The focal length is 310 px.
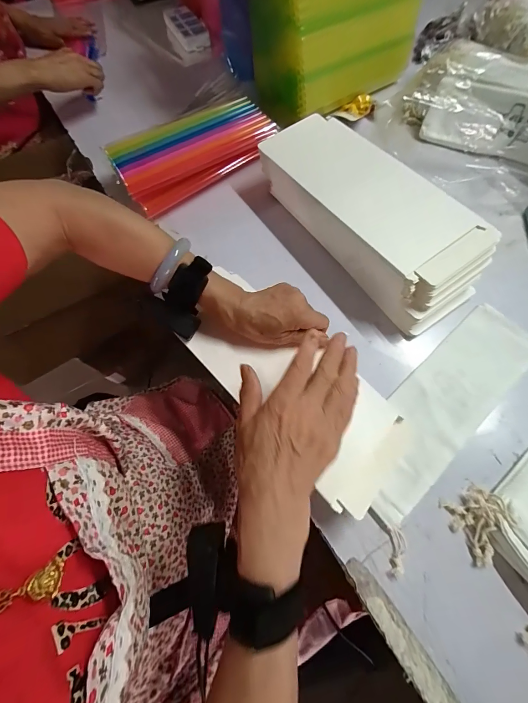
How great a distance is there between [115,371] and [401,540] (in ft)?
2.99

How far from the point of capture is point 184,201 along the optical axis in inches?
19.36

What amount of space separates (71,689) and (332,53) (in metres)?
0.78

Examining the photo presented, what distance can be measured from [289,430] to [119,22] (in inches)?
46.33

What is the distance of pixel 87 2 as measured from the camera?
0.74m

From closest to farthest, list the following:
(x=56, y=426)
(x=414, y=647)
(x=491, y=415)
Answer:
(x=56, y=426), (x=414, y=647), (x=491, y=415)

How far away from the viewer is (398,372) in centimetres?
39.5

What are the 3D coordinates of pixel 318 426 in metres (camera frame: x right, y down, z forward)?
(0.044, 0.057, 0.265)

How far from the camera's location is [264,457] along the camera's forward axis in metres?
0.26

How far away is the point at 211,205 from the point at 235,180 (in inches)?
2.79

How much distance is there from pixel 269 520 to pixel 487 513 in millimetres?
235

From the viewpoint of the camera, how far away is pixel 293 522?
0.25 m

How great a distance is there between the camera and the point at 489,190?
48.0cm

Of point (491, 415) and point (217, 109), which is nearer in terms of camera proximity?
point (491, 415)

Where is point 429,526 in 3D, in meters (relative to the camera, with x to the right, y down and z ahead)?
(0.169, 0.172, 0.349)

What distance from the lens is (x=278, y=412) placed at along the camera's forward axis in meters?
0.26

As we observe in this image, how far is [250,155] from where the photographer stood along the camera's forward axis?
49.0 centimetres

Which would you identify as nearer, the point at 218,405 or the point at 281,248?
the point at 281,248

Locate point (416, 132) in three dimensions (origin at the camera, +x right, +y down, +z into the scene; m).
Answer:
(0.303, -0.437, 0.550)

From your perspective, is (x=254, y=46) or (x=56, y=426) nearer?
(x=56, y=426)

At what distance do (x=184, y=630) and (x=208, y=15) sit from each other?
1364mm

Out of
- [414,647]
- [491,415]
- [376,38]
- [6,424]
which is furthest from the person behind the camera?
[376,38]

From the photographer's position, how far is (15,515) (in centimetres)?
19.9
